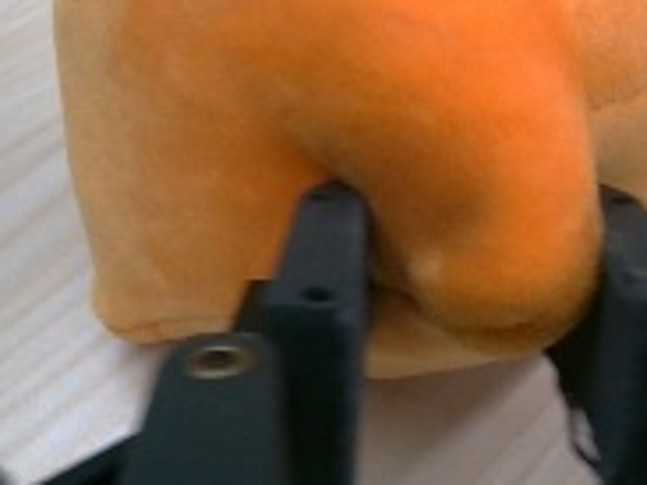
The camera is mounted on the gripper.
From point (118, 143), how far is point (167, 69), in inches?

0.7

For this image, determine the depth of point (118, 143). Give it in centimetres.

11.0

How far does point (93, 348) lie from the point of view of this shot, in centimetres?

16.6

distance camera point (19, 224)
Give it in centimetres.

19.0

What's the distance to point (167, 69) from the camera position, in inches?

3.8

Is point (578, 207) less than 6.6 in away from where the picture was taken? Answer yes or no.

Yes

